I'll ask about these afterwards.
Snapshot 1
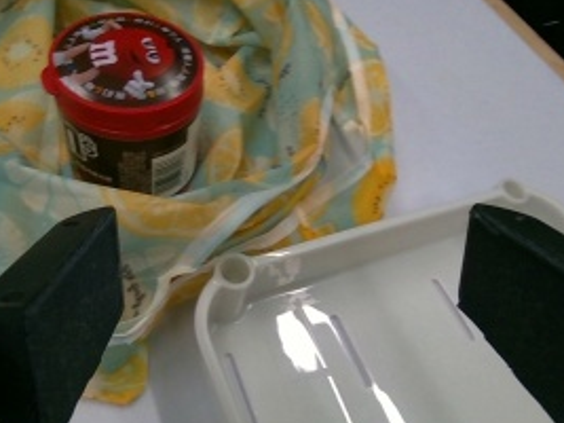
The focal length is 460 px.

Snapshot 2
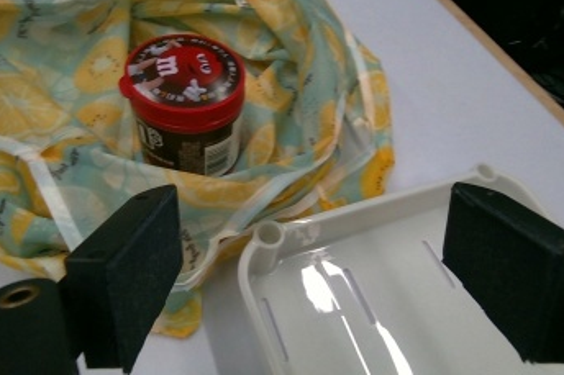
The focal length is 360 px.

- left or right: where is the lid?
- left
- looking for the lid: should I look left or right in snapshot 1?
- left
